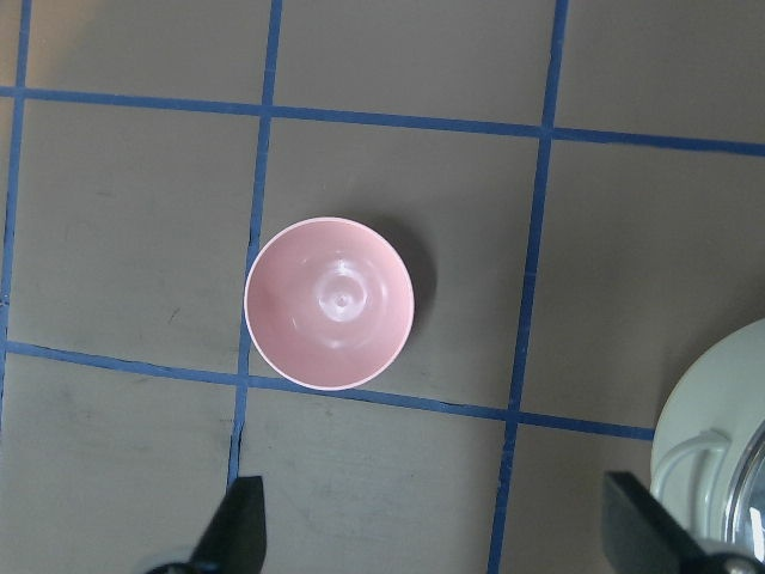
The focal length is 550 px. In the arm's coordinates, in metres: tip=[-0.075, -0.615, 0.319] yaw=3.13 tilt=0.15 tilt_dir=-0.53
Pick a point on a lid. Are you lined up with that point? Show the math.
Lid: at (739, 519)
Where the gripper would land: (447, 343)
Error right in the picture ≈ 0.172 m
Error up in the picture ≈ -0.086 m
Picture right, in the arm's axes = (cos(yaw), sin(yaw)) = (cos(3.13), sin(3.13)) = (-1.000, 0.012)
Picture up, in the arm's axes = (-sin(yaw), cos(yaw)) = (-0.012, -1.000)
Move = error right * picture right + error up * picture up = 0.172 * (-1.000, 0.012) + (-0.086) * (-0.012, -1.000) = (-0.171, 0.088) m
Target = tip + move = (-0.075, -0.615) + (-0.171, 0.088) = (-0.246, -0.527) m
Distance to move = sqrt((-0.171)^2 + 0.088^2) = 0.192 m
Lined up (within 0.02 m)? 0.192 >= 0.02, so no
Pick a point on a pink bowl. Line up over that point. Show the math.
Pink bowl: at (328, 289)
Where the gripper would land: (447, 343)
Error right in the picture ≈ -0.102 m
Error up in the picture ≈ 0.047 m
Picture right, in the arm's axes = (cos(yaw), sin(yaw)) = (cos(3.13), sin(3.13)) = (-1.000, 0.012)
Picture up, in the arm's axes = (-sin(yaw), cos(yaw)) = (-0.012, -1.000)
Move = error right * picture right + error up * picture up = -0.102 * (-1.000, 0.012) + 0.047 * (-0.012, -1.000) = (0.101, -0.048) m
Target = tip + move = (-0.075, -0.615) + (0.101, -0.048) = (0.026, -0.663) m
Distance to move = sqrt(0.101^2 + (-0.048)^2) = 0.112 m
Lined up already (within 0.02 m)? 0.112 >= 0.02, so no
